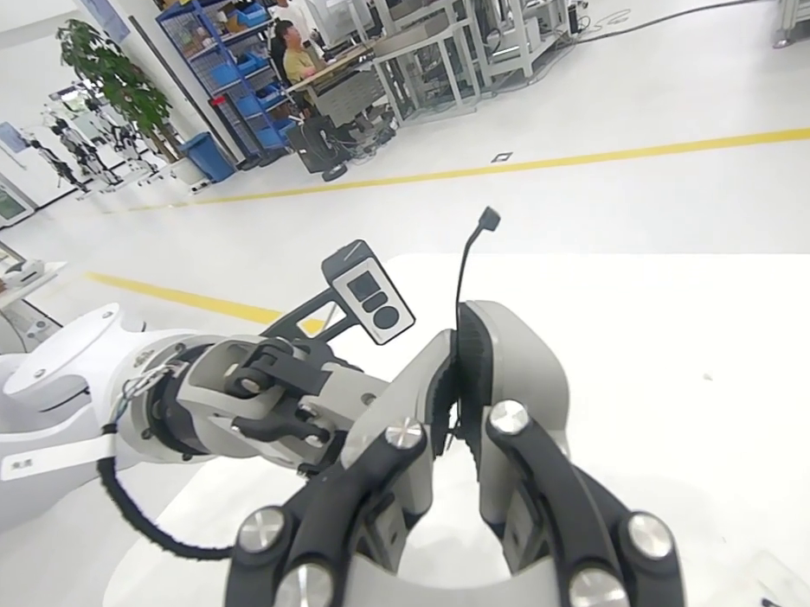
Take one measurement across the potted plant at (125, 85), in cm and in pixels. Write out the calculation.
Real span ≈ 51.8 cm
Edges: (110, 103), (141, 69)
Apparent span = sqrt((141 - 110)^2 + (103 - 69)^2) = 46 px
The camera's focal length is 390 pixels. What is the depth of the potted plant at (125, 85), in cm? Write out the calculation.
Distance = focal length * real span / apparent span = 390 * 51.8 / 46 = 439.2 cm
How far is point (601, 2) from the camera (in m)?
4.252
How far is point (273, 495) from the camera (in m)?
0.416
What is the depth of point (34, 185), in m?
5.407
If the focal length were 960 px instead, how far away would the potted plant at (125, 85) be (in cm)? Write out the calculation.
Distance = focal length * real span / apparent span = 960 * 51.8 / 46 = 1081.0 cm
